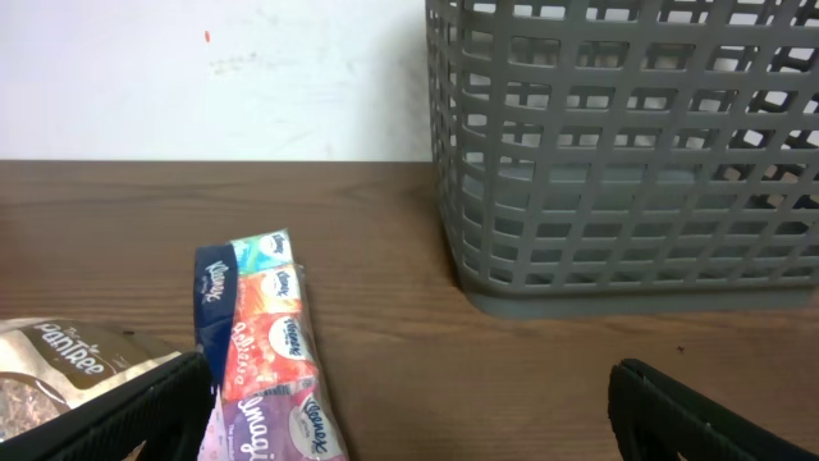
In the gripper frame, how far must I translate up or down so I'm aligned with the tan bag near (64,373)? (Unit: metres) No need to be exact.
For the arm to point straight at the tan bag near (64,373), its up/down shift in the tool frame is 0.11 m down.

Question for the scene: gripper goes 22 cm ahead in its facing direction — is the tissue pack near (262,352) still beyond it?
no

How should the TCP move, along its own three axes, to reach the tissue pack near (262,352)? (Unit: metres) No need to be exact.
Move the gripper 0.08 m left, 0.09 m down and 0.11 m forward.

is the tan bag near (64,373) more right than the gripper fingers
no

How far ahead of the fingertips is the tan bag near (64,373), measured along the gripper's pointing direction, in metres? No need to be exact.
The tan bag near (64,373): 0.11 m.

